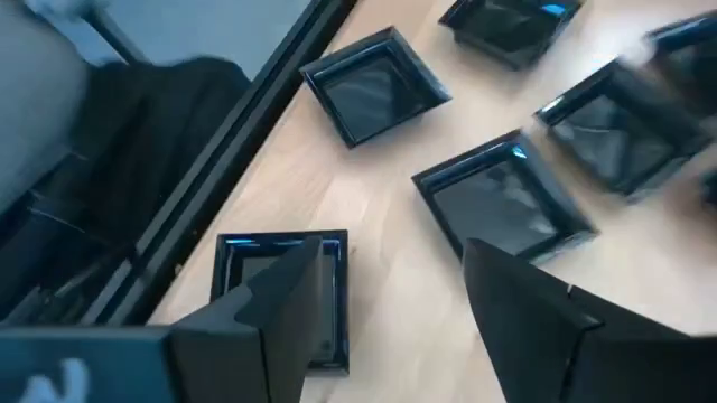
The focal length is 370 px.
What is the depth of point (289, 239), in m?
0.17
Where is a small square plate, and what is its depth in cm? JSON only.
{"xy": [248, 251], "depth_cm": 16.7}
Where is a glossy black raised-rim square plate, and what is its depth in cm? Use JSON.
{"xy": [621, 128], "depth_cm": 17.9}
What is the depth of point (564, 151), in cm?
18.1
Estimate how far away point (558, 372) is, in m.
0.06
